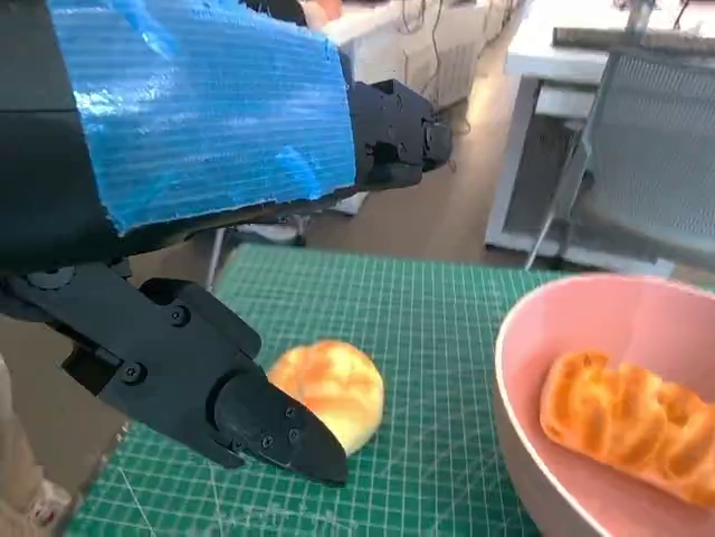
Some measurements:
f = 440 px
Prompt: From where this photo was taken, how far away is the spot at (272, 269)?
Options: 85.8 cm | 43.2 cm
Response: 43.2 cm

Prompt: Between the spot at (531, 123) and the spot at (208, 371), which is nearer the lens?
Options: the spot at (208, 371) | the spot at (531, 123)
Response: the spot at (208, 371)

Prompt: Measure the spot at (531, 123) to the spot at (537, 217), straight line.
Options: 31.3 cm | 138.3 cm | 65.8 cm
Response: 31.3 cm

